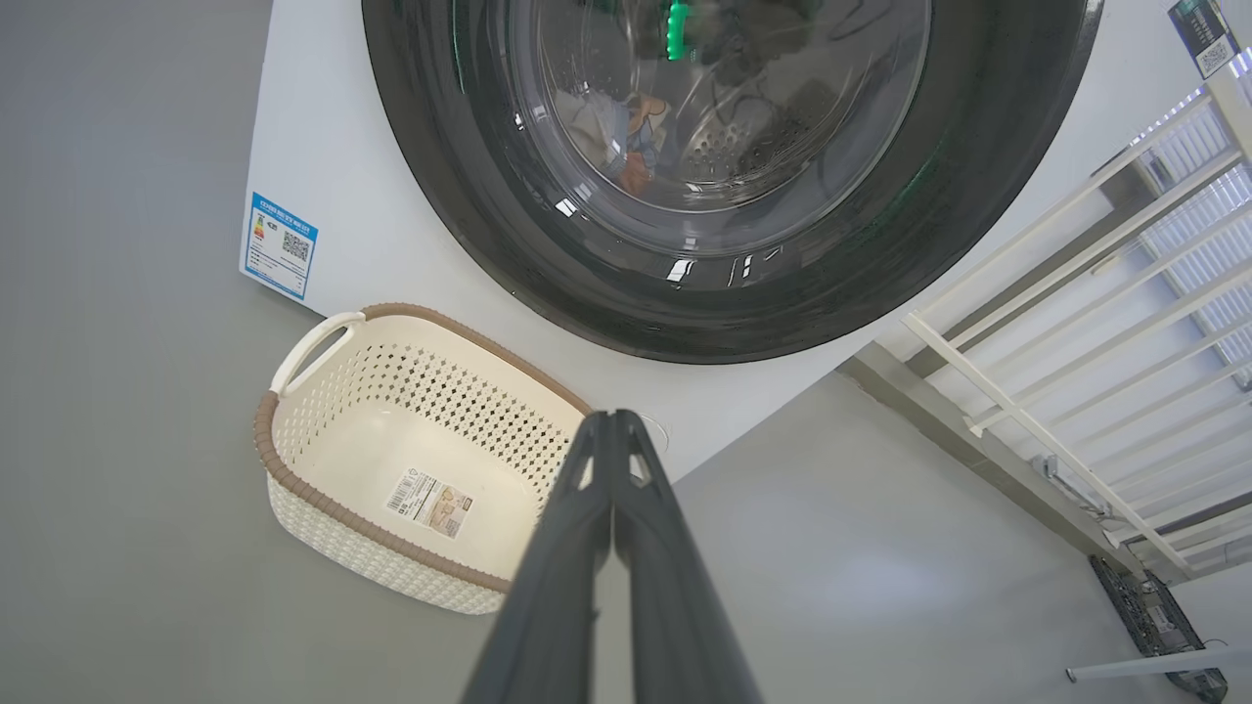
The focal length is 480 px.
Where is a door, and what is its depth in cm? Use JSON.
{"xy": [764, 302], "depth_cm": 39.6}
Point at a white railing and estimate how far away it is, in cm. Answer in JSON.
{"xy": [1075, 324], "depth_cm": 127.7}
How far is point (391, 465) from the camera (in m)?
0.482
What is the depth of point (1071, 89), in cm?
26.9
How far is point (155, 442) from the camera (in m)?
0.383
